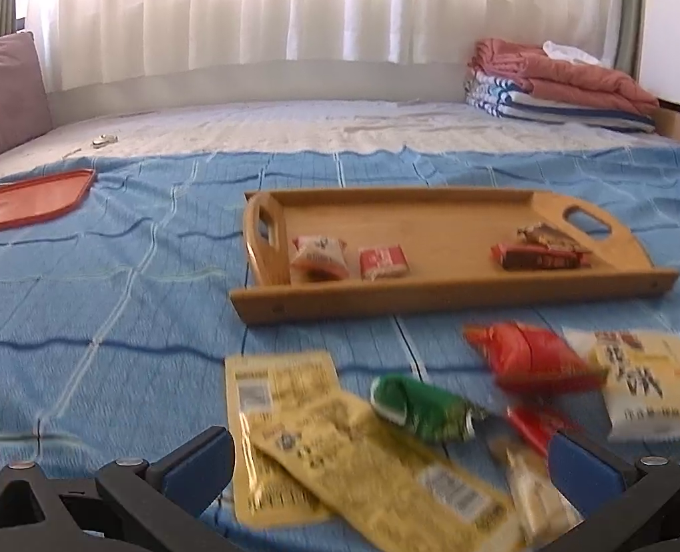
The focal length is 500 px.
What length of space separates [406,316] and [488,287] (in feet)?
0.21

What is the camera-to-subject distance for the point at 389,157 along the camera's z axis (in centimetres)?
80.7

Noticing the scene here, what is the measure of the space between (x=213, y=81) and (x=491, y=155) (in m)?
1.11

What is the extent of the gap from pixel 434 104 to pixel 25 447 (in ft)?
5.41

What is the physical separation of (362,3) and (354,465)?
1651mm

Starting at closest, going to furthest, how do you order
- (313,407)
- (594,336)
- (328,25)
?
(313,407) < (594,336) < (328,25)

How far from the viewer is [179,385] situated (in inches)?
10.79

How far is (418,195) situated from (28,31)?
1627 millimetres

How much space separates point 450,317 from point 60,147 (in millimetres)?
1182

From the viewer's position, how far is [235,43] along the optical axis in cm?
154.7

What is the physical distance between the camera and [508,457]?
0.21 m

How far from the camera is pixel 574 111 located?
52.56 inches

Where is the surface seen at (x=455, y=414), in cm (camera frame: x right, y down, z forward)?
(5.3, 6.5, 22.3)

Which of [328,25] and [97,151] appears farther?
[328,25]

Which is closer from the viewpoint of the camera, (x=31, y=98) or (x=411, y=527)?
(x=411, y=527)

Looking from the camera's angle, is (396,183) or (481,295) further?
(396,183)

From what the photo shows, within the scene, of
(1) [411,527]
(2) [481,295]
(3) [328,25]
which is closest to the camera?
(1) [411,527]

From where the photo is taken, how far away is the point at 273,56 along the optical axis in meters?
1.58

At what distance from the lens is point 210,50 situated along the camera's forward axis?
5.078 ft

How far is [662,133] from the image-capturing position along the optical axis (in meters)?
1.38

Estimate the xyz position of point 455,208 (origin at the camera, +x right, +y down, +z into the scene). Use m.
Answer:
(0.132, -0.079, 0.562)

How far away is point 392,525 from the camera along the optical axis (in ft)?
0.59

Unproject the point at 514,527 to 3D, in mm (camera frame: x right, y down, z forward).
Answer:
(72, 106, 182)
